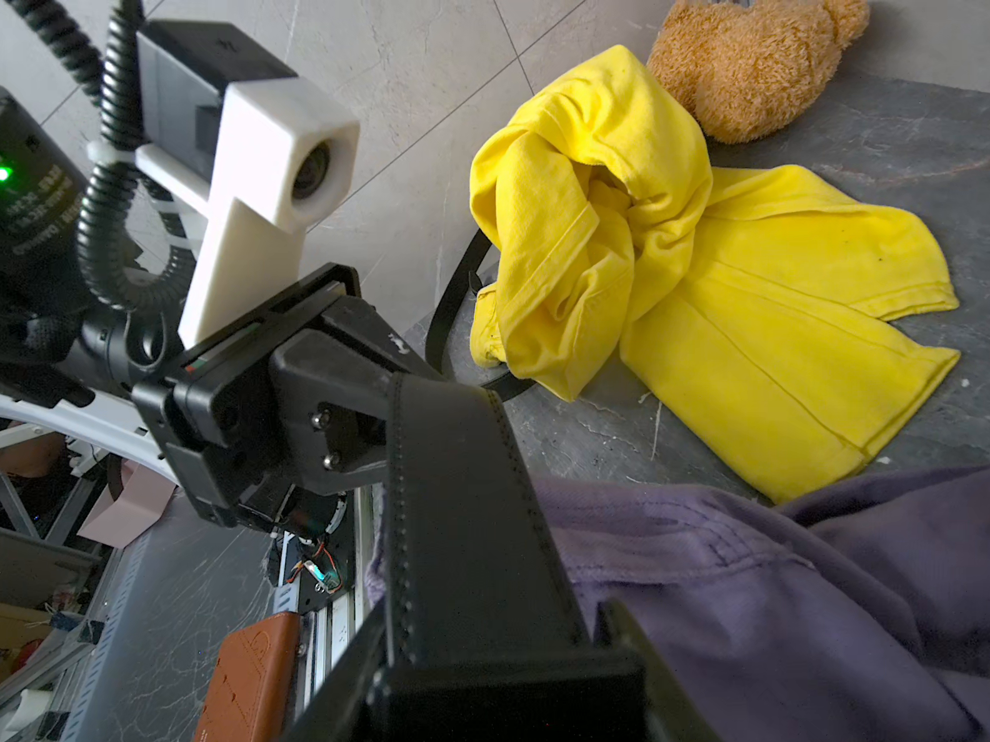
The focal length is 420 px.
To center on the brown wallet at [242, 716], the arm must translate left.
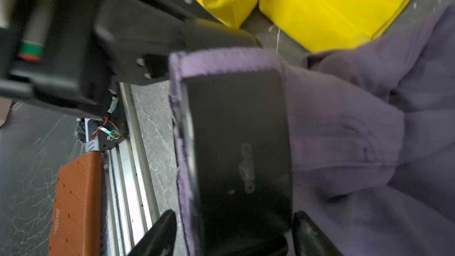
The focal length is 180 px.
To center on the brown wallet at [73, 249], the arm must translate left.
